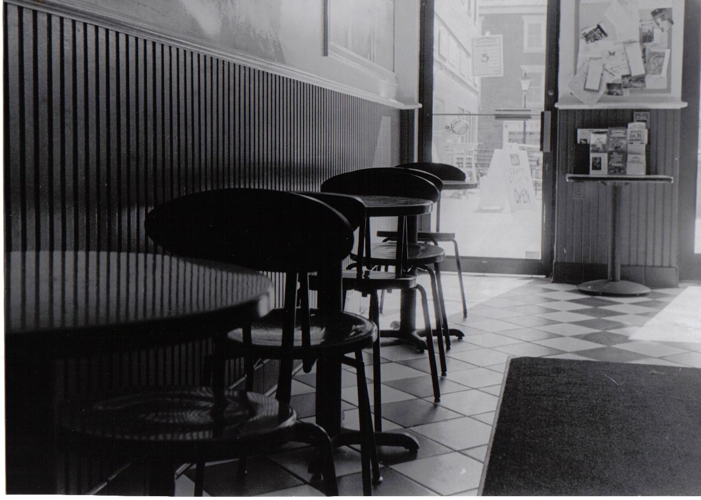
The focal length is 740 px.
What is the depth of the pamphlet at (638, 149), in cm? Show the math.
Edges: (638, 121), (636, 176)
Actual size ≈ 39.2 cm
Apparent size = √((638 - 636)² + (176 - 121)²) = 55 px
Depth = focal length · actual size / apparent size = 740 · 39.2 / 55 = 527.4 cm
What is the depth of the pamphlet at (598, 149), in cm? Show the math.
Edges: (598, 129), (598, 175)
Actual size ≈ 33.8 cm
Apparent size = 175 - 129 = 46 px
Depth = focal length · actual size / apparent size = 740 · 33.8 / 46 = 543.7 cm
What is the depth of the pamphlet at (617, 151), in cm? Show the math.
Edges: (617, 127), (617, 175)
Actual size ≈ 34.7 cm
Apparent size = 175 - 127 = 48 px
Depth = focal length · actual size / apparent size = 740 · 34.7 / 48 = 535.0 cm
